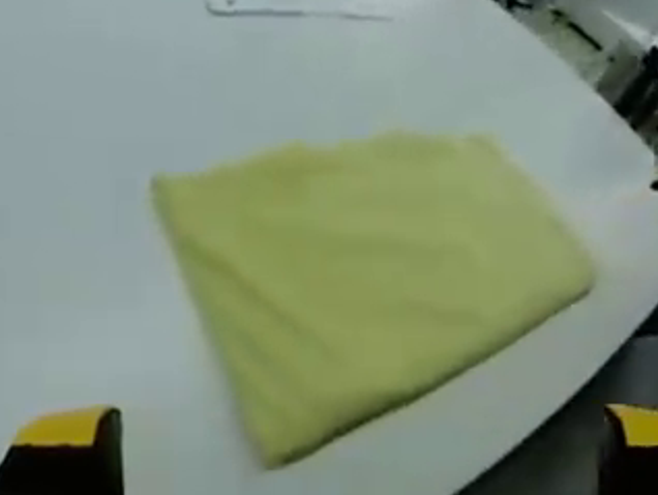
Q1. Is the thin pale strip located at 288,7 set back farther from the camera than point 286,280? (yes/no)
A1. Yes.

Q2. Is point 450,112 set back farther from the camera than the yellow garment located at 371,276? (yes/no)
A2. Yes.

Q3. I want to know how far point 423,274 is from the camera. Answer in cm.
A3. 33.2 cm.

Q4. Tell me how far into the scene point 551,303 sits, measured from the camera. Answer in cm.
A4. 35.0 cm.

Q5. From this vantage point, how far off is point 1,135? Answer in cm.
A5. 29.9 cm.

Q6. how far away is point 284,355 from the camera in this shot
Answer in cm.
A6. 26.2 cm.

